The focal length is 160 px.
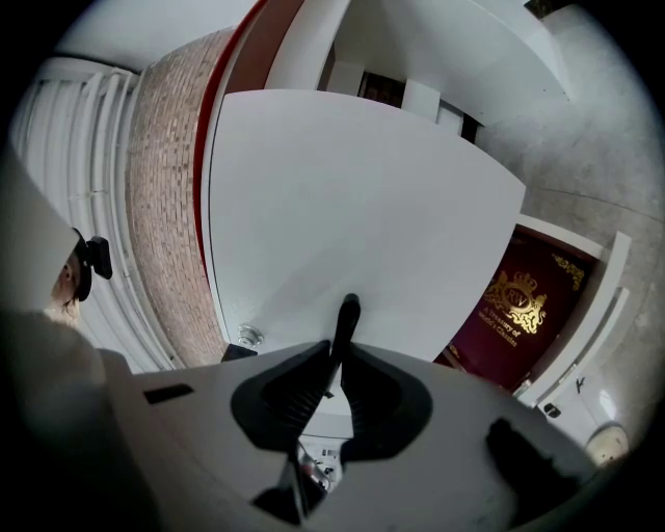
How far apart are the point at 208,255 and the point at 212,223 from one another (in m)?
0.044

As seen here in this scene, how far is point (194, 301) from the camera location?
1.062 meters

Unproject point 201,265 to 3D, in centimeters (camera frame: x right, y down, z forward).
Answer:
(-95.0, -0.3, 91.2)

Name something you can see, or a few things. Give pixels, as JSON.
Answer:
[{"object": "maroon booklet", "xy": [521, 300]}]

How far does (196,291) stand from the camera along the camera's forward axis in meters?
1.011

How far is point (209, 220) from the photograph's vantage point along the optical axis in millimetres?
154

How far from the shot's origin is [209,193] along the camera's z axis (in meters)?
0.140

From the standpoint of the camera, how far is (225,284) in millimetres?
188

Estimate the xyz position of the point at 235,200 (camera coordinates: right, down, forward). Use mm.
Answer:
(-103, -67, 138)

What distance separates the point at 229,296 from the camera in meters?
0.196

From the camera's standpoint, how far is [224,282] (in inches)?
7.33

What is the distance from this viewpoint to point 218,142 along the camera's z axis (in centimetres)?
11.6

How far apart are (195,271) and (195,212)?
117.3 cm

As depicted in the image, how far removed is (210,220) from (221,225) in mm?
19
